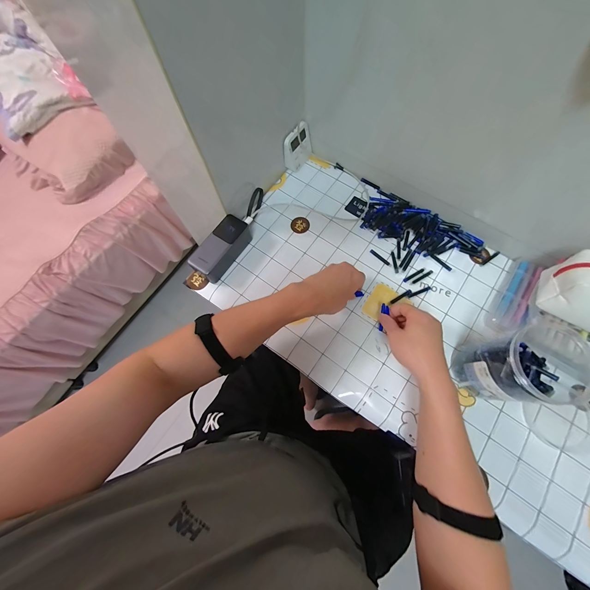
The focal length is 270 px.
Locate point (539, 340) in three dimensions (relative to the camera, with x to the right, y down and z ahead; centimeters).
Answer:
(42.1, 7.8, 46.3)

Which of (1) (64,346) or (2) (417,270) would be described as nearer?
(2) (417,270)

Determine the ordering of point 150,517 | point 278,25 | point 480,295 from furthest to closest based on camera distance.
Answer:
point 480,295, point 278,25, point 150,517

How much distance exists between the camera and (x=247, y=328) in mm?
358

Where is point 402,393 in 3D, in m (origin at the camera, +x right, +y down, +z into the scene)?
(0.185, 0.169, 0.462)

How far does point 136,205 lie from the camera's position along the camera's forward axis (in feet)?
2.98

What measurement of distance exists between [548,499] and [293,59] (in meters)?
0.83

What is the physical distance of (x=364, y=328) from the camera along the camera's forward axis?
499 mm

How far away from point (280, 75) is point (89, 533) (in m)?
0.66

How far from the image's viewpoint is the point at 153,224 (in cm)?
96.1

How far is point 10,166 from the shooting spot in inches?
38.07

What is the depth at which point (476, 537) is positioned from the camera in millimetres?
295

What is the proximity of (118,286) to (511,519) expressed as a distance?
3.795 ft

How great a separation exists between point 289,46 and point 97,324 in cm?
103.4

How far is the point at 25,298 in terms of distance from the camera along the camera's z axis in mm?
788

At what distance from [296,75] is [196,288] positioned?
0.44m

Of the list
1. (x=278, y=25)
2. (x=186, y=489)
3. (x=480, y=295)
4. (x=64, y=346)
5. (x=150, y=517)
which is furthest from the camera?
(x=64, y=346)

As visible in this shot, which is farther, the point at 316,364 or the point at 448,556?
the point at 316,364

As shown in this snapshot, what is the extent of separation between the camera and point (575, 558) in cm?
38.9

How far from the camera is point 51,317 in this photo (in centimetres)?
83.0

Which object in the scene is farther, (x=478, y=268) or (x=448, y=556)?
(x=478, y=268)

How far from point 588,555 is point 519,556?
1278 millimetres

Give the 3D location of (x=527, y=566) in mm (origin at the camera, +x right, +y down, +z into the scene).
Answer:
(1015, 1182, 1170)
